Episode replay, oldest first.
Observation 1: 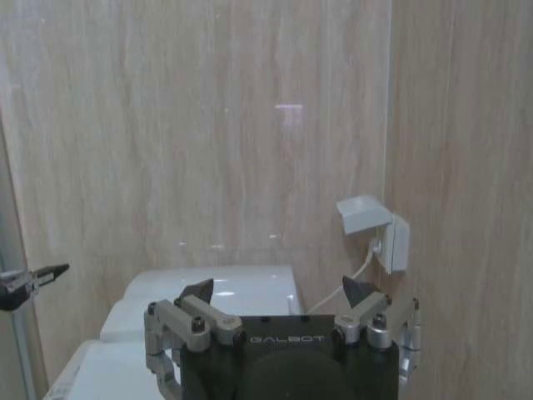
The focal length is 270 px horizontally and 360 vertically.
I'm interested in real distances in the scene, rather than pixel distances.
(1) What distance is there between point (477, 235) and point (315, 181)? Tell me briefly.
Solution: The distance is about 15.9 in.
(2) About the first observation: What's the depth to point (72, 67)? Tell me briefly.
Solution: I'd estimate 28.3 in.
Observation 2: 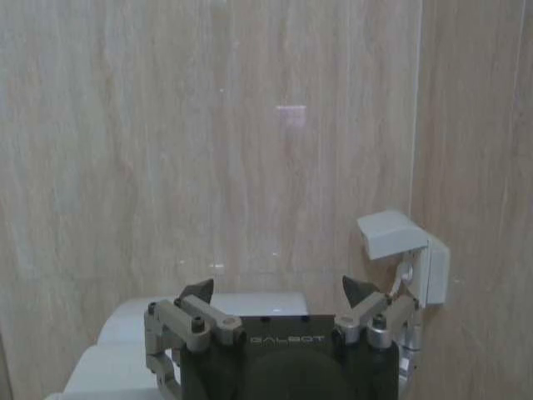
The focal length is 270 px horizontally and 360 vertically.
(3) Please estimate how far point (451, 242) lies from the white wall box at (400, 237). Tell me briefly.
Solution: Just about 3.8 in.
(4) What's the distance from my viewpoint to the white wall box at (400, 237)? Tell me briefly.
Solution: Depth: 20.4 in.
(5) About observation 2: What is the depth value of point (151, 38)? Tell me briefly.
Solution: About 23.5 in.
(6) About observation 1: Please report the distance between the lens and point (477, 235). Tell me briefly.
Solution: Estimated at 16.9 in.
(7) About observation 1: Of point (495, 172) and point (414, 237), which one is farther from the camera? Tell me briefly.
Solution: Point (414, 237), by depth.
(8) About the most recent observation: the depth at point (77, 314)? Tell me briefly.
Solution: It's 27.5 in away.
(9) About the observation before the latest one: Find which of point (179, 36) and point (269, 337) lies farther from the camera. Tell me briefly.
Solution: Point (179, 36) is farther.
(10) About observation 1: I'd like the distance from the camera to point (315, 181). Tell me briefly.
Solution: Roughly 30.2 in from the viewpoint.
